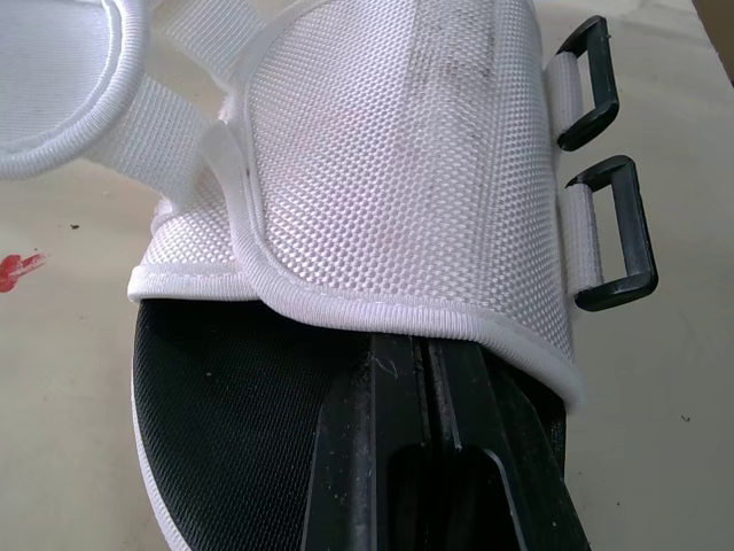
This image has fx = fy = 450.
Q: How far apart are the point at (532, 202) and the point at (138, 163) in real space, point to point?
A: 8.1 centimetres
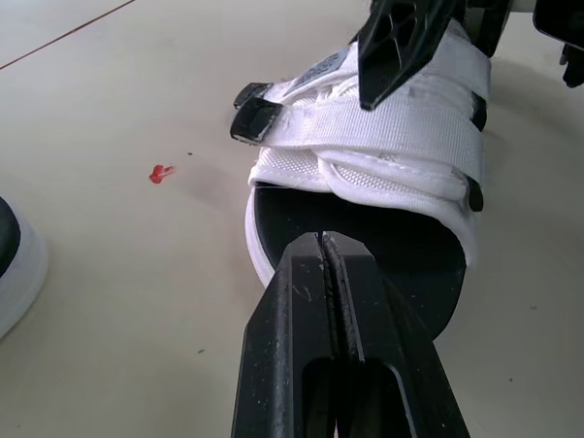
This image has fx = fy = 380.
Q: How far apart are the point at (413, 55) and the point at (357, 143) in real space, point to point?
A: 3.1 centimetres
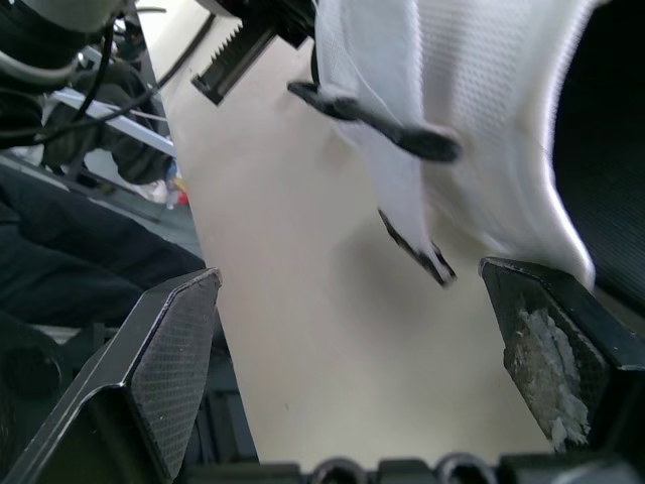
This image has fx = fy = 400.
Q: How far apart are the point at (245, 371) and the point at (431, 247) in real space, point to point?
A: 10.7 centimetres
